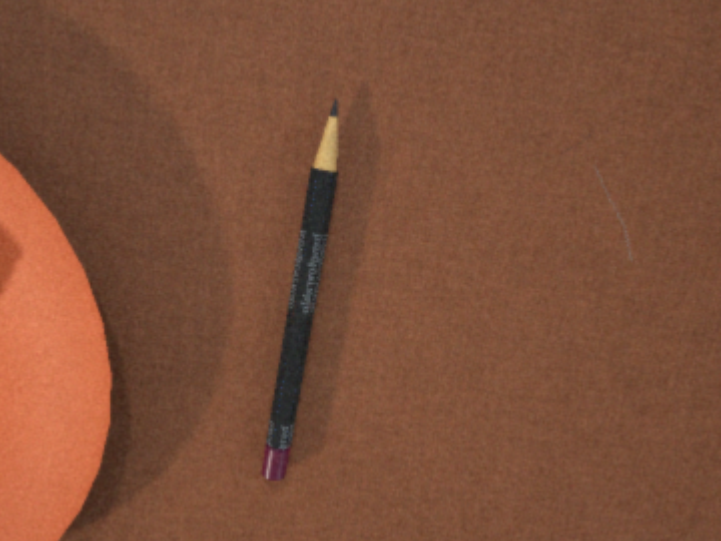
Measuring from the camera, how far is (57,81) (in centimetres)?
18.8

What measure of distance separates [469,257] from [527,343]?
37 mm

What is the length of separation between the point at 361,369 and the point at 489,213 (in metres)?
0.07

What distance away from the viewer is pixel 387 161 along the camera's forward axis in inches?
7.96

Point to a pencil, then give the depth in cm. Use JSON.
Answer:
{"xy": [301, 301], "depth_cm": 20.0}

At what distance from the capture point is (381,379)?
0.22 metres

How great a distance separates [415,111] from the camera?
0.20m

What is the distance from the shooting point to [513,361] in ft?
0.72

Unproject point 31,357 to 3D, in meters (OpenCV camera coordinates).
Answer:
(-0.103, 0.027, 0.194)

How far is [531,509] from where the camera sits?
234 mm

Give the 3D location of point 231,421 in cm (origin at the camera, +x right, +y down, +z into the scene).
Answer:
(-4.4, 5.2, 21.5)

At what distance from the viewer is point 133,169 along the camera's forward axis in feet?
0.64

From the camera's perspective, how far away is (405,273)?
21.0 cm
